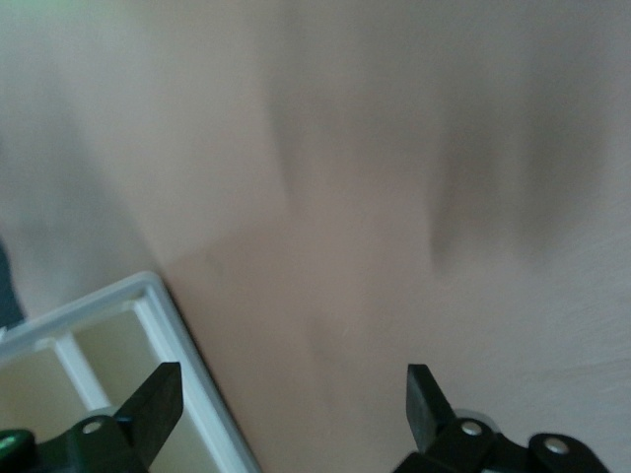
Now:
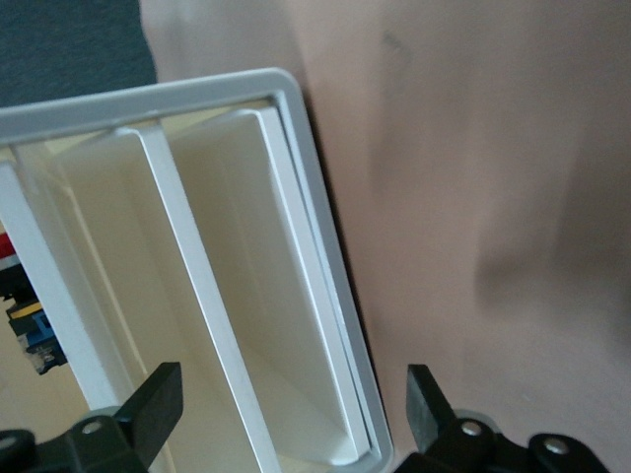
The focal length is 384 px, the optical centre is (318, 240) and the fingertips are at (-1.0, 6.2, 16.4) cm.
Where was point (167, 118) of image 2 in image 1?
[73, 325]
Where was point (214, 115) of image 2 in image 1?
[103, 314]
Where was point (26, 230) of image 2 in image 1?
out of view
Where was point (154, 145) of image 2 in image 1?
[67, 345]
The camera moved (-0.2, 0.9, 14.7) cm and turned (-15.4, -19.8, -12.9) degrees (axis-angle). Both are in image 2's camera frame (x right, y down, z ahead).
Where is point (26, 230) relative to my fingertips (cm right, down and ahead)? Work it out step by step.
In image 1: out of view, so can't triangulate
Estimated depth ≈ 16.6 cm
Right of the camera ≈ -12.8 cm
Down from the camera ≈ -0.5 cm
From the fingertips = (right, down, depth) - fingertips = (-12.8, -0.5, 16.6) - (-1.0, 6.2, 16.4) = (-11.8, -6.7, 0.2) cm
Between the fingers? no
